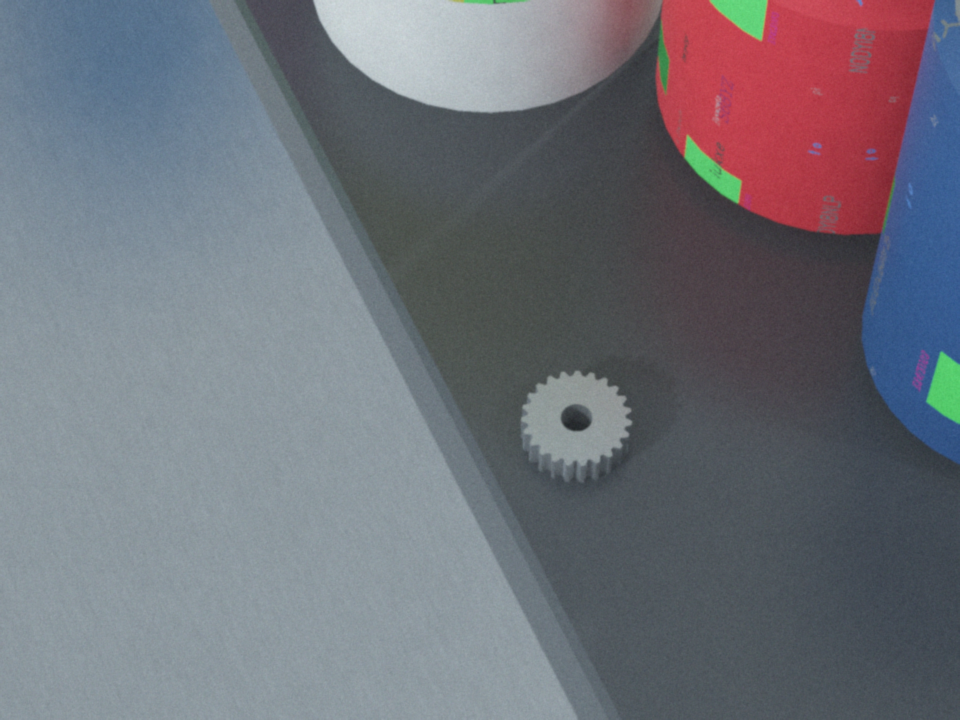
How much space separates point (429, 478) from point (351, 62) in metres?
0.72

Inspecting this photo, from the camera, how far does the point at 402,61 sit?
599 millimetres

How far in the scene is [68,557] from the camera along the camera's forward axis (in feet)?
4.27

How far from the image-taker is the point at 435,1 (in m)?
0.58

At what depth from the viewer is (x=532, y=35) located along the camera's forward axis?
585 millimetres

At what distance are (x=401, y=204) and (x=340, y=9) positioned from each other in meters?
0.05

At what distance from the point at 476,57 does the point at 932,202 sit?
13.6 cm

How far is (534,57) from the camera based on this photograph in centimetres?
59.2

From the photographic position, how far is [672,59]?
1.892 ft

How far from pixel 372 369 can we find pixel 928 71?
0.89 meters

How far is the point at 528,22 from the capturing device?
22.87 inches

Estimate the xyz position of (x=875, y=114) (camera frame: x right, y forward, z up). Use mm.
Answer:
(84, 543, 52)

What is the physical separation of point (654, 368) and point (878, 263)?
5.7cm

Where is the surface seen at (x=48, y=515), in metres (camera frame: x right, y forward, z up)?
(-0.222, 1.313, -0.080)

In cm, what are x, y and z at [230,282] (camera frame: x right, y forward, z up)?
(-13.6, 138.9, 4.2)

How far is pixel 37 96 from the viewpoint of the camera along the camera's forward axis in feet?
4.78

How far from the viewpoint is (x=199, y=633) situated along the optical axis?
4.192 ft

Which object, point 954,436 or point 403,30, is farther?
point 403,30

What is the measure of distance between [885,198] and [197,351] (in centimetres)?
83.2
